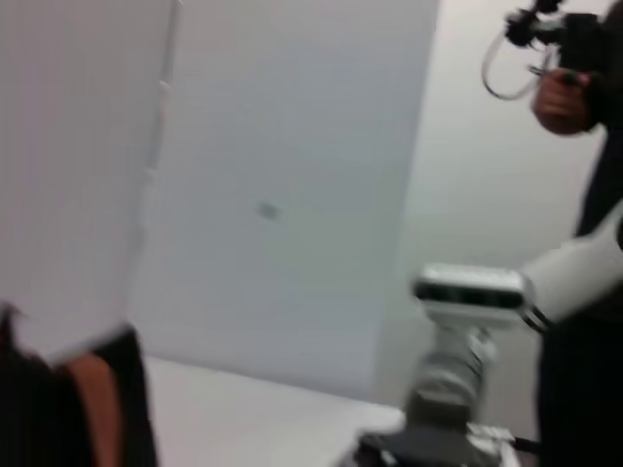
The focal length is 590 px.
(1) In terms of distance from the camera, does pixel column 321, row 209 exceed pixel column 458, row 147?
Solution: no
(2) In terms of distance from the camera, does pixel column 507, row 69 exceed pixel column 251, row 84?
Solution: yes
(3) In terms of distance from the camera, does pixel column 211, row 291 exceed pixel column 504, row 249?
Solution: no
(4) Pixel column 332, row 243 is how far from the camera in cm? Tell me briefly.
Solution: Along the camera's viewing axis, pixel column 332, row 243 is 90.3 centimetres out.
(5) Distance, pixel column 251, row 84 to pixel column 504, row 249 in cm? Tell me briefly.
Solution: Going straight from pixel column 251, row 84 to pixel column 504, row 249 covers 148.9 centimetres.
(6) How far off is pixel column 332, row 243 from pixel column 507, row 69 in cm? Tell me briefly.
Solution: Going straight from pixel column 507, row 69 to pixel column 332, row 243 covers 149.4 centimetres.
